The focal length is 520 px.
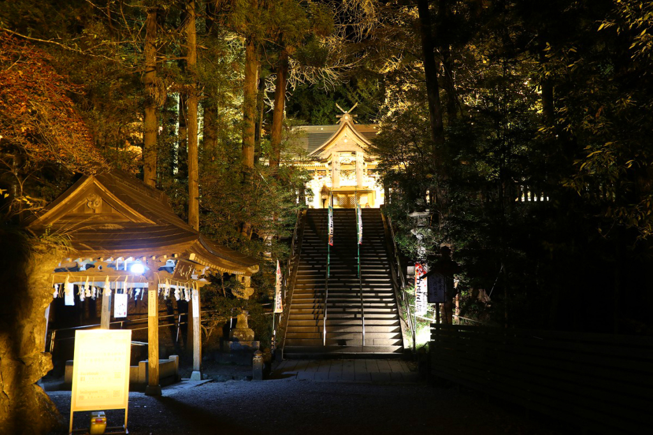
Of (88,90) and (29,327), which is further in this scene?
(88,90)

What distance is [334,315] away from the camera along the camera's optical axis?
1661 cm

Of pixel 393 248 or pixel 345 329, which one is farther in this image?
pixel 393 248

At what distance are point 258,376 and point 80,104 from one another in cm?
797

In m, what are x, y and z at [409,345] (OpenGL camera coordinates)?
(2.38, -3.69, -15.07)

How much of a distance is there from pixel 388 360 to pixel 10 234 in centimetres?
1048

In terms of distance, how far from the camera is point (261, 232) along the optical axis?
15.6m

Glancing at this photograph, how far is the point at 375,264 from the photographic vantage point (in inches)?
784

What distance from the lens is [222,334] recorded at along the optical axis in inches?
615

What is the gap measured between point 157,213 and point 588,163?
6.49 metres

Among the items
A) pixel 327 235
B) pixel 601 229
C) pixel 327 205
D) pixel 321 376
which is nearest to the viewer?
pixel 601 229

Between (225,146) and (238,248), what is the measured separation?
3.84 m

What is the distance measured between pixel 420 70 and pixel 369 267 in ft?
24.7

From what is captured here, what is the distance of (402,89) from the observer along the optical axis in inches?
751

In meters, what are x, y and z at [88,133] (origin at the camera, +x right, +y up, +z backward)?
(-4.57, 1.62, -10.05)

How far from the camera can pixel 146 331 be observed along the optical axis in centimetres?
1609

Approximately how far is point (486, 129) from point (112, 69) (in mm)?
9045

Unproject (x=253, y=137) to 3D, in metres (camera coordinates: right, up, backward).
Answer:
(-2.36, 2.57, -16.91)

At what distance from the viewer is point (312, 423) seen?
285 inches

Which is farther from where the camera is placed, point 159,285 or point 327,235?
point 327,235

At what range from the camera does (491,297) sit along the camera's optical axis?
1077cm

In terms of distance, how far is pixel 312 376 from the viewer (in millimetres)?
12125

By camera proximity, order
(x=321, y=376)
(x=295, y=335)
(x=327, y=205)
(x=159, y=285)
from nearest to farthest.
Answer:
(x=159, y=285) → (x=321, y=376) → (x=295, y=335) → (x=327, y=205)
